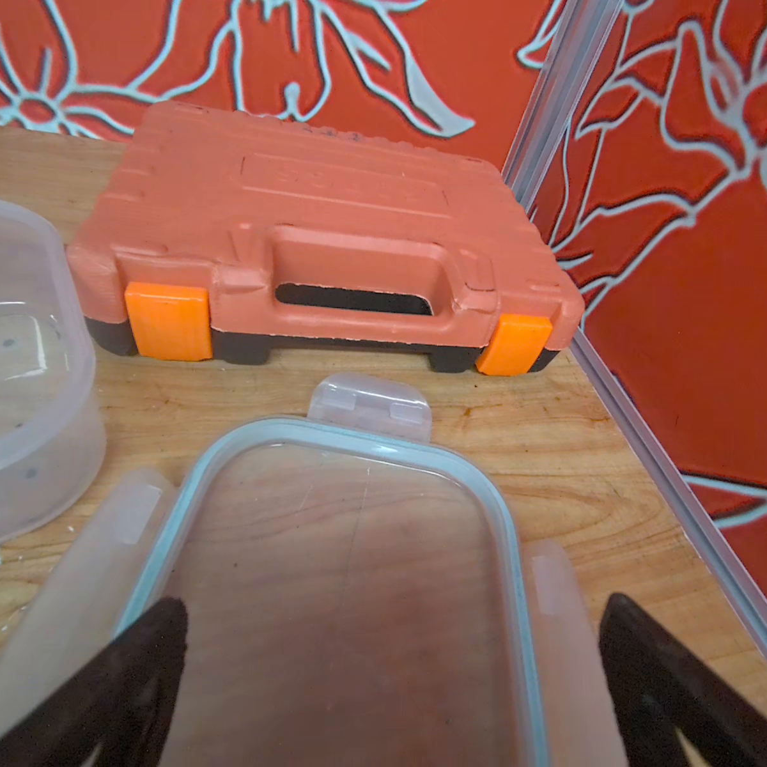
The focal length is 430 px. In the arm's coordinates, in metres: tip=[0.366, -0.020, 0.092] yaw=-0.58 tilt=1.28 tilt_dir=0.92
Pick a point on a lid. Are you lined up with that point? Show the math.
Lid: at (332, 541)
Where the gripper would land if lowered straight down: (344, 703)
Gap right in the image ≈ -0.011 m
Gap up in the image ≈ 0.053 m
Image right, in the arm's axes = (cos(yaw), sin(yaw)) = (cos(-0.58), sin(-0.58)) = (0.836, -0.548)
Image up, in the arm's axes = (-sin(yaw), cos(yaw)) = (0.548, 0.836)
Move = gap right × image right + gap up × image up = -0.011 × (0.836, -0.548) + 0.053 × (0.548, 0.836) = (0.020, 0.050) m
New position = tip + move = (0.366, -0.020) + (0.020, 0.050) = (0.386, 0.030) m
Length of the move = √(0.020² + 0.050²) = 0.054 m
Lined up (within 0.02 m)? 0.054 ≥ 0.02, so no
